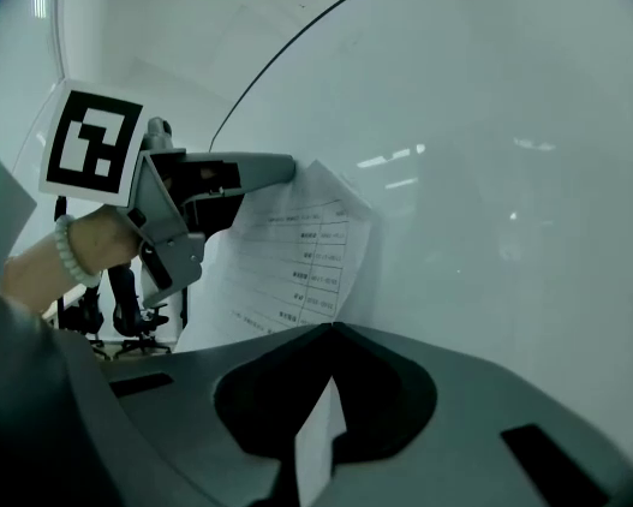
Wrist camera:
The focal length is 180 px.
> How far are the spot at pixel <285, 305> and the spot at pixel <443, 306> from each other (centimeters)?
Somewhere around 12.2 centimeters.
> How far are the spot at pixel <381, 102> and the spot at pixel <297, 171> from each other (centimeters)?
Somewhere around 10.1 centimeters.
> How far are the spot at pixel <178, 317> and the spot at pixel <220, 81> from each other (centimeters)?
Somewhere around 325.7 centimeters.
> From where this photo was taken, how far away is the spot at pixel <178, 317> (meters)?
1.879 meters from the camera.
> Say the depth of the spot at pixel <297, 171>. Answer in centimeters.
That's 17.2 centimeters.
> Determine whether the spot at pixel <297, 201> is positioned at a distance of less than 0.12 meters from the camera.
No
